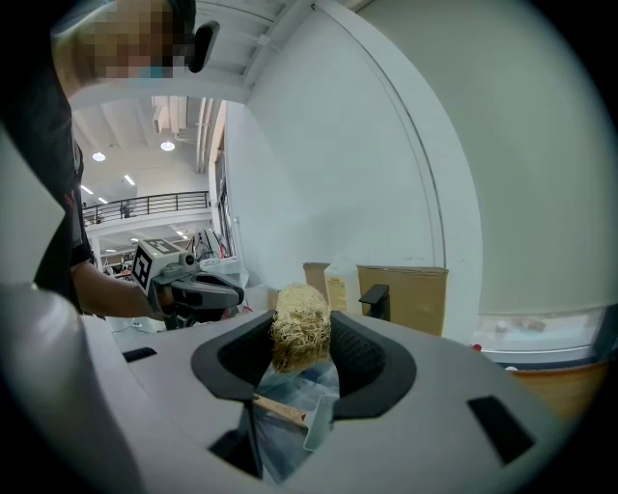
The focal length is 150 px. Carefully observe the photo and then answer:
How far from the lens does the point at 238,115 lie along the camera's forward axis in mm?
1442

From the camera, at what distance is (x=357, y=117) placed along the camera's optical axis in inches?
16.18

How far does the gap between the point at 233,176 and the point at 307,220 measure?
1.664 meters

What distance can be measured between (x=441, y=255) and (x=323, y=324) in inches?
15.30

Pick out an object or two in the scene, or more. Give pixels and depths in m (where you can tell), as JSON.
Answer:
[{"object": "pan", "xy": [319, 425]}, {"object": "scrubber", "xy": [298, 325], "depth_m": 0.095}]

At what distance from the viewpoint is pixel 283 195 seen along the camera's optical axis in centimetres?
84.3

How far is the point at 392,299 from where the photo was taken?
0.393 meters

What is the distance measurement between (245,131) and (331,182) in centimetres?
139.3

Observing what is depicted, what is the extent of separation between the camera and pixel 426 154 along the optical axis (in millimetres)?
281

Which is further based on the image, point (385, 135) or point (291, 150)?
point (291, 150)

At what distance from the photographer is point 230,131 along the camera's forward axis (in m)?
1.825

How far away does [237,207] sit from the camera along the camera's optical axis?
5.672 ft

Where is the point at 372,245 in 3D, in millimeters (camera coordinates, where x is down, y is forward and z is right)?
(12, 466, 218)

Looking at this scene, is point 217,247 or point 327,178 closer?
point 327,178

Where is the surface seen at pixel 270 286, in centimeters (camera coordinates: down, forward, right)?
(37.8, 119.5, -31.5)

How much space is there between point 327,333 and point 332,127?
67.6 cm

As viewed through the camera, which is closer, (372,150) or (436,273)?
(436,273)

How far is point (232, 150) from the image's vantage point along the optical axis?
5.732 ft
